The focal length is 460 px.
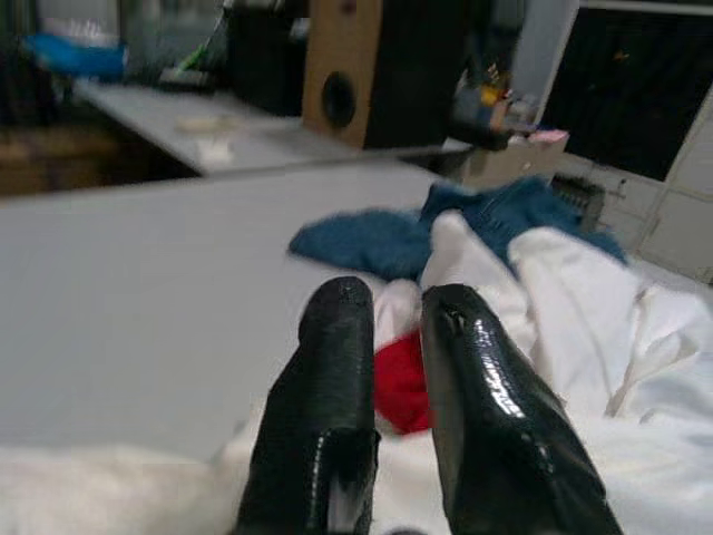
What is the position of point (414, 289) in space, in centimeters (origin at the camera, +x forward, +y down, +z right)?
(37.4, 1.6, 4.7)

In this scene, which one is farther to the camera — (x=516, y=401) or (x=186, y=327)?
(x=186, y=327)

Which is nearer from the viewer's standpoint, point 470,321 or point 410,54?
point 470,321

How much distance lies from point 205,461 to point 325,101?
0.93 m

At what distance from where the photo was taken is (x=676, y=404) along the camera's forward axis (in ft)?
0.85

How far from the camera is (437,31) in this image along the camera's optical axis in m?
0.95

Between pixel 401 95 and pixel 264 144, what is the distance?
31.3cm

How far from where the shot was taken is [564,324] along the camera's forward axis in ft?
0.88

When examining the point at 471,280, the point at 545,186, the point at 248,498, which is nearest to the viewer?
the point at 248,498

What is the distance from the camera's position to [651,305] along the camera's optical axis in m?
0.29

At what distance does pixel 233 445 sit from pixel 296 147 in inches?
30.63

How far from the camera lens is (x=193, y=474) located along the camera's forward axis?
0.23 meters

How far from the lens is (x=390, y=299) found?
374 mm

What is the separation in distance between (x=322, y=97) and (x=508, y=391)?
3.560 feet

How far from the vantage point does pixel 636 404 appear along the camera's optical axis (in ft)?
0.83

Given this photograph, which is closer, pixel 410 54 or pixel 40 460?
pixel 40 460

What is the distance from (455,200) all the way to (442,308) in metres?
0.54

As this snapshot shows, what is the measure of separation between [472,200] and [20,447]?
1.665 ft

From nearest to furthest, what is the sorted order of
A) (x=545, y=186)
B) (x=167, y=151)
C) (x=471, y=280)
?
(x=471, y=280) → (x=545, y=186) → (x=167, y=151)

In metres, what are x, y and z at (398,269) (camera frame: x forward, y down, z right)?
(0.482, 0.000, 0.043)

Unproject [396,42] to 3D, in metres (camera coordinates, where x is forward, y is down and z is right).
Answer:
(0.903, -0.455, 0.076)

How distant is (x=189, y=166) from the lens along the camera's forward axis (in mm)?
792

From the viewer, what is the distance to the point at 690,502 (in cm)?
21.0
